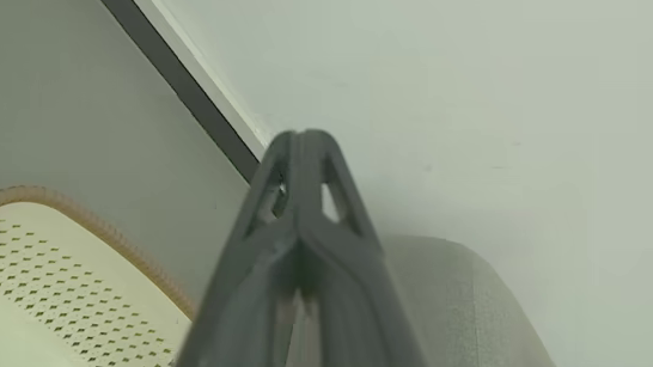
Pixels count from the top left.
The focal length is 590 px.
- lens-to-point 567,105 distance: 72.1 cm
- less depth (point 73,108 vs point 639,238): Point 73,108
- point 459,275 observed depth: 71.7 cm
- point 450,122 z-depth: 75.4 cm
